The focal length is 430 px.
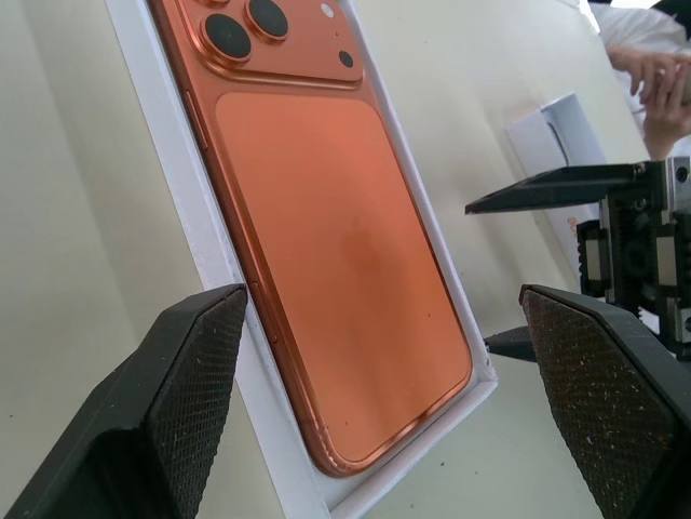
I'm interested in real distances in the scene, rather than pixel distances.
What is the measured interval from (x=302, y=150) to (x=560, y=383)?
0.292 feet

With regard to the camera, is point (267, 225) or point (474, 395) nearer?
point (267, 225)

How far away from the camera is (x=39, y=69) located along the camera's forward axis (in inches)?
4.54

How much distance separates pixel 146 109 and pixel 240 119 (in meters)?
0.02

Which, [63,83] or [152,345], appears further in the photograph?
[63,83]

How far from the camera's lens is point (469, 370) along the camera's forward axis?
0.483 feet

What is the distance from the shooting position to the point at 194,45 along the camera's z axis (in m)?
0.11

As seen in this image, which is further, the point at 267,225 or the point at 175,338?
the point at 267,225

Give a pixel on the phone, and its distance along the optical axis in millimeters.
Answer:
[323,228], 120 millimeters

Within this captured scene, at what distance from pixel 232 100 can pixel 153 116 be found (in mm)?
20

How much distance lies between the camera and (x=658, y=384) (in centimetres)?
6.0

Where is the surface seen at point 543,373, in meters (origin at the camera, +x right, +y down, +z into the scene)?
(0.044, 0.025, 0.095)

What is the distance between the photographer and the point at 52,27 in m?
0.12

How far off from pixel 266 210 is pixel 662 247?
0.523 ft

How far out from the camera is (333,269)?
0.388ft

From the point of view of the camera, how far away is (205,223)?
10.3cm

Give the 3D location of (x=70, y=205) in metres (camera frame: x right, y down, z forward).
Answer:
(-0.072, -0.015, 0.110)

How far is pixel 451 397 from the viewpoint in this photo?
138 mm
